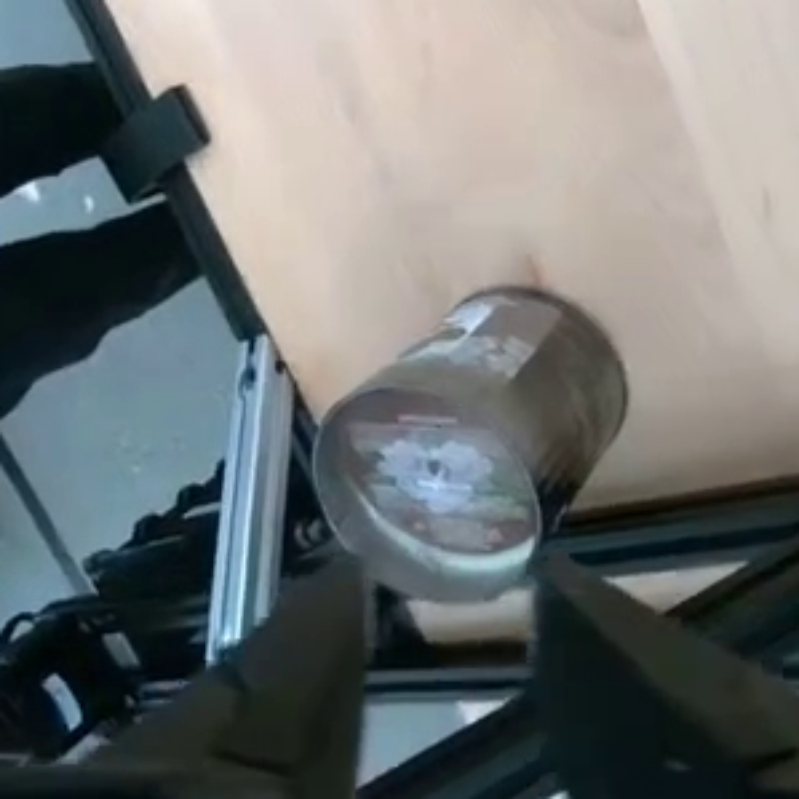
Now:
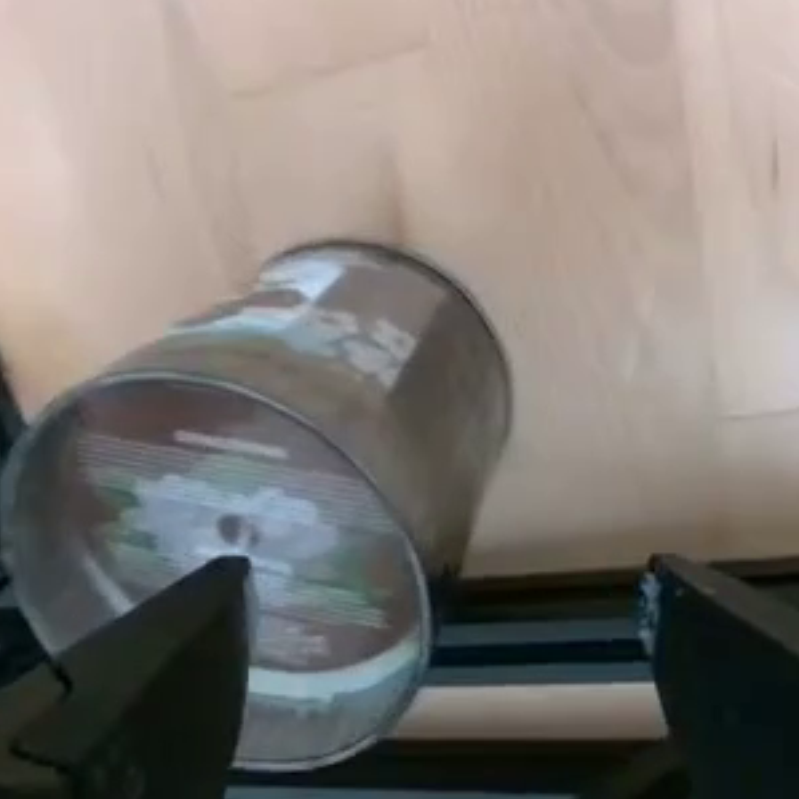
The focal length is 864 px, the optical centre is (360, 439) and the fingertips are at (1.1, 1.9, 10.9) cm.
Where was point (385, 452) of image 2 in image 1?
[504, 416]
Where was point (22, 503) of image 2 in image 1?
[321, 468]
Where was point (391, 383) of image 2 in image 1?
[513, 376]
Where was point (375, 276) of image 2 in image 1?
[511, 310]
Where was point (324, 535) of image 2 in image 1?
[485, 465]
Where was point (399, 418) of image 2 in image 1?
[515, 395]
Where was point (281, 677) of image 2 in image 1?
[478, 558]
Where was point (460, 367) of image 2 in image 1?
[570, 359]
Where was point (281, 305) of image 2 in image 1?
[451, 338]
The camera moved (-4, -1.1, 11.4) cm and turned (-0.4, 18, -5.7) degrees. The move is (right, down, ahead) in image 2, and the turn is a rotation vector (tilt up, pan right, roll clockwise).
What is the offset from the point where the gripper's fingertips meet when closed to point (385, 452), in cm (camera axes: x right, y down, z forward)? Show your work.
Same point in image 1: (504, 416)
Lens distortion: small
With the camera's turn undone = (504, 416) rotated by (0.4, -18, 5.7) degrees = (233, 411)
Shift in x = 233 - 385 = -152 px
Pixels from centre = 233 - 360 = -127 px
Depth = (focal length * move right - pixels from centre * move ahead) / shift = (864 * (-4) - (-127) * 11.4) / (-152) = (-3456 - (-1447.8)) / (-152) = -2008.2 / (-152) = 13.2 cm
Right of the camera = (x - centre x) * depth / focal length = (385 - 360) * 13.2 / 864 = 0.4 cm
Down from the camera = (y - centre y) * depth / focal length = (452 - 439) * 13.2 / 864 = 0.2 cm
From the fingertips = (right, down, depth) - fingertips = (0.4, 0.2, 13.2) - (1.1, 1.9, 10.9) = (-0.7, -1.7, 2.3) cm
Between the fingers? no
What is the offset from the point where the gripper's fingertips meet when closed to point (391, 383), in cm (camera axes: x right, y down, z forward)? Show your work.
Same point in image 1: (513, 376)
Lens distortion: small
With the camera's turn undone = (513, 376) rotated by (0.4, -18, 5.7) degrees = (245, 372)
Shift in x = 245 - 391 = -146 px
Pixels from centre = 245 - 360 = -115 px
Depth = (focal length * move right - pixels from centre * move ahead) / shift = (864 * (-4) - (-115) * 11.4) / (-146) = (-3456 - (-1311)) / (-146) = -2145 / (-146) = 14.7 cm
Right of the camera = (x - centre x) * depth / focal length = (391 - 360) * 14.7 / 864 = 0.5 cm
Down from the camera = (y - centre y) * depth / focal length = (383 - 439) * 14.7 / 864 = -1.0 cm
From the fingertips = (right, down, depth) - fingertips = (0.5, -1.0, 14.7) - (1.1, 1.9, 10.9) = (-0.6, -2.9, 3.8) cm
Between the fingers? no
